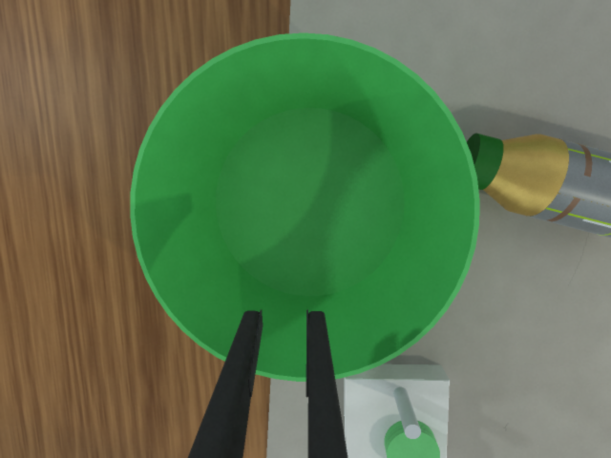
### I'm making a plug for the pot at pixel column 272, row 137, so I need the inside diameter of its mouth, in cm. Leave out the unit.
16

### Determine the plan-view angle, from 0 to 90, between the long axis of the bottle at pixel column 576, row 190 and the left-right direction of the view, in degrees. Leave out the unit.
14

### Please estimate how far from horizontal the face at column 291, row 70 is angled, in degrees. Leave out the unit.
77

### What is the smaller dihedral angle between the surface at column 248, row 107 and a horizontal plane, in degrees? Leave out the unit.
74

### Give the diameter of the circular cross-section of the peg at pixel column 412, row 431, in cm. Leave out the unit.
1

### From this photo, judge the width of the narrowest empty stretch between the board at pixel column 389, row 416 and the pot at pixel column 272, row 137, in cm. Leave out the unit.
4

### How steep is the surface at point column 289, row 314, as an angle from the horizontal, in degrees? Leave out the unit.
74

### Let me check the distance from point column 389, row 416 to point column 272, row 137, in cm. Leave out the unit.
20

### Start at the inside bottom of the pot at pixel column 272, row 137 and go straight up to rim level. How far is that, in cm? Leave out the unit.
7

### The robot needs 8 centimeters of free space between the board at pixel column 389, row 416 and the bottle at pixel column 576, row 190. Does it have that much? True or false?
true

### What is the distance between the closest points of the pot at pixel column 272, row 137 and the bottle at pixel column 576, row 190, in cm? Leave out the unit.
2

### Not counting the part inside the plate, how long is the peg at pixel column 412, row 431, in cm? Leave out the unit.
4

